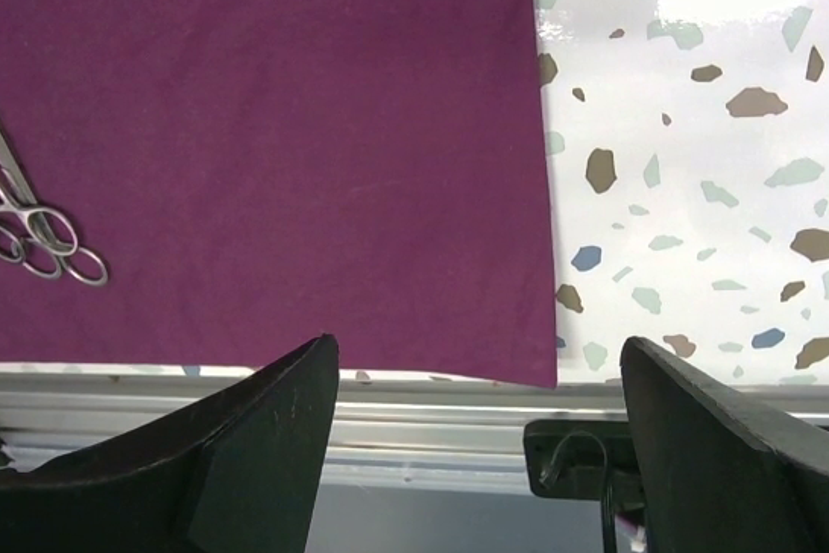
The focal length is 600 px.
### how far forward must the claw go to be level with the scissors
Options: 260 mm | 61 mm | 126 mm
126 mm

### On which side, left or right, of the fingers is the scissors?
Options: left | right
left

